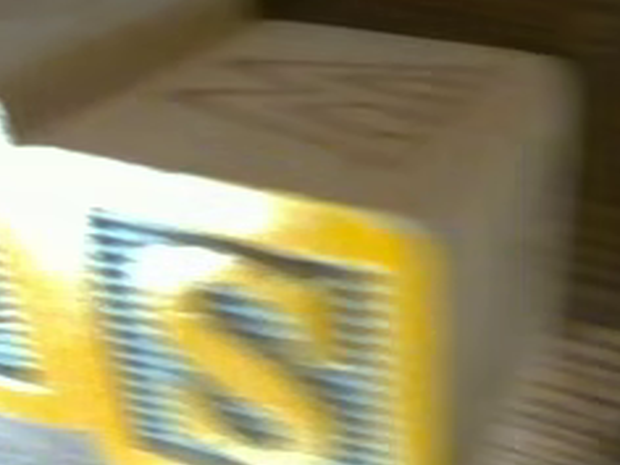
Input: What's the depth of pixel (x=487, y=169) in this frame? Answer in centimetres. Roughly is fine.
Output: 6 centimetres
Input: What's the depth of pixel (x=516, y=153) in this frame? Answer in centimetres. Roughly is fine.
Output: 6 centimetres
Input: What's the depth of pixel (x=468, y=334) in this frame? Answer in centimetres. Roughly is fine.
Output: 6 centimetres
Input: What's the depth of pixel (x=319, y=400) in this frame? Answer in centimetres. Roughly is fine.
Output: 6 centimetres
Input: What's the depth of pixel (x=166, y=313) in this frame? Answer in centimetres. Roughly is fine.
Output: 7 centimetres
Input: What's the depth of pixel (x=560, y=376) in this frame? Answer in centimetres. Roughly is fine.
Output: 9 centimetres
